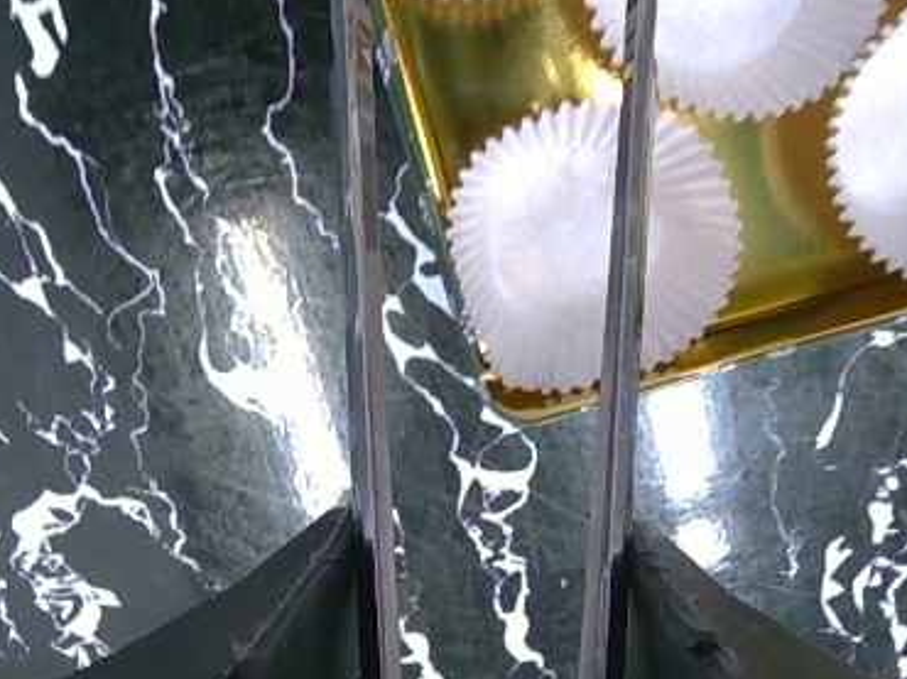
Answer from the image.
1. would 0.29 meters of forward travel leave the gripper short of the yellow tray located at (471, 69)
[A] No
[B] Yes
[A]
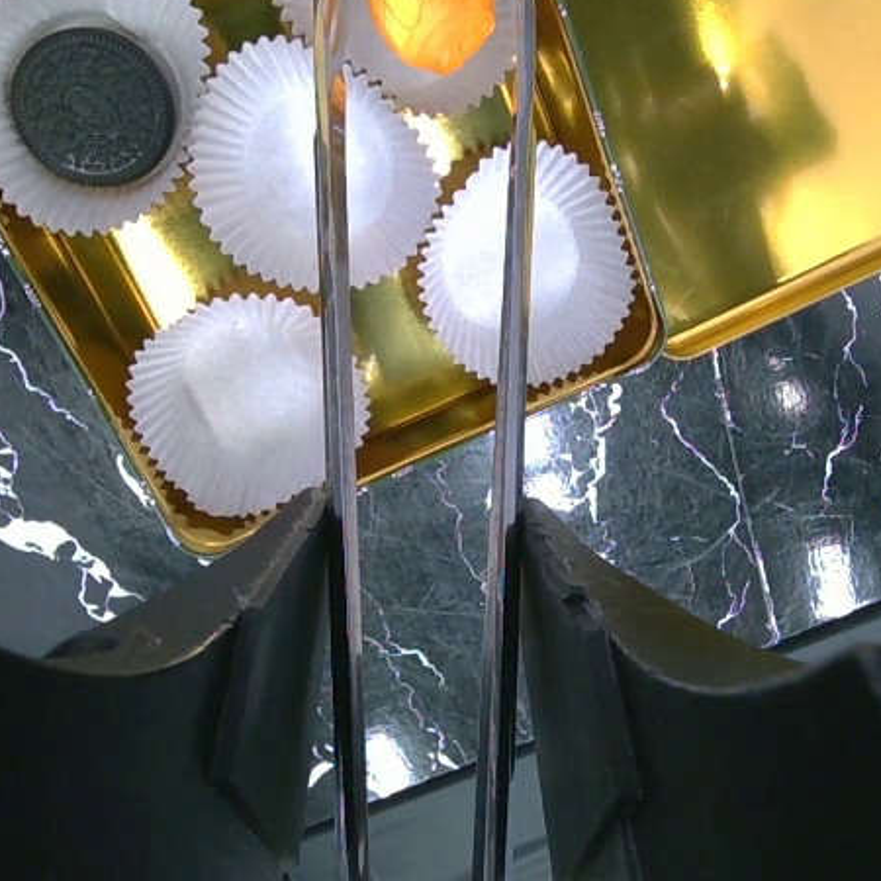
2. would 0.2 meters of forward travel leave the gripper short of the black cookie located at (91, 102)
[A] Yes
[B] No
[B]
